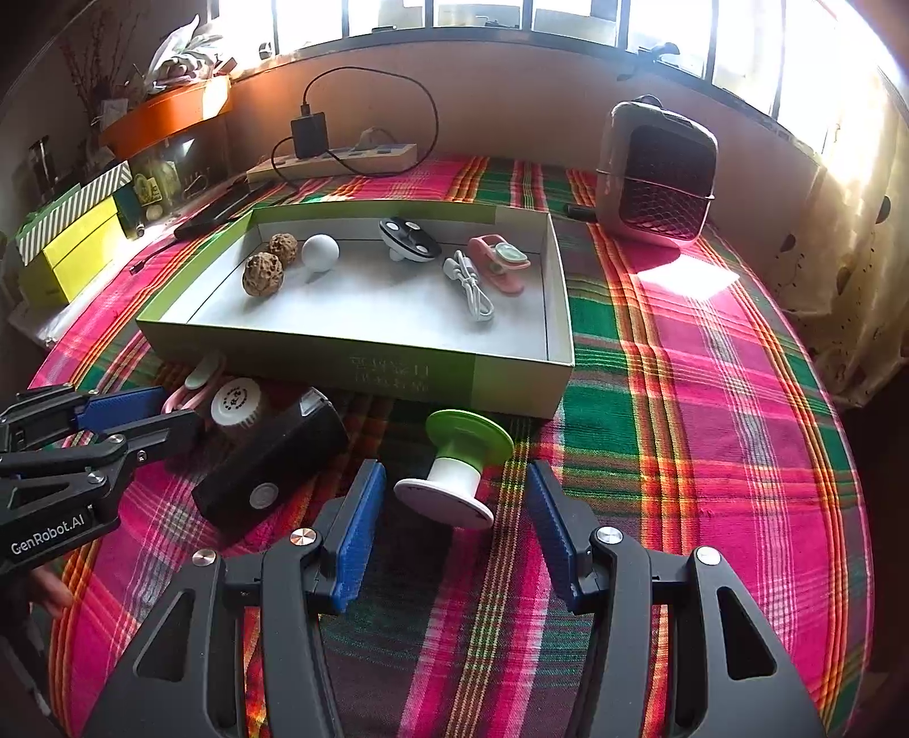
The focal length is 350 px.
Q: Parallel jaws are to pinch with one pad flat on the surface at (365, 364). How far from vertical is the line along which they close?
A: 89°
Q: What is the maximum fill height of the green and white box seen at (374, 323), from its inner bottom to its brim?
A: 35 mm
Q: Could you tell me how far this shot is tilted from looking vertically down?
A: 42°
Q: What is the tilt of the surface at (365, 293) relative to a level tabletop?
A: 1°
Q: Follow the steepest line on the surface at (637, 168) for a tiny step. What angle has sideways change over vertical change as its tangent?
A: 8°
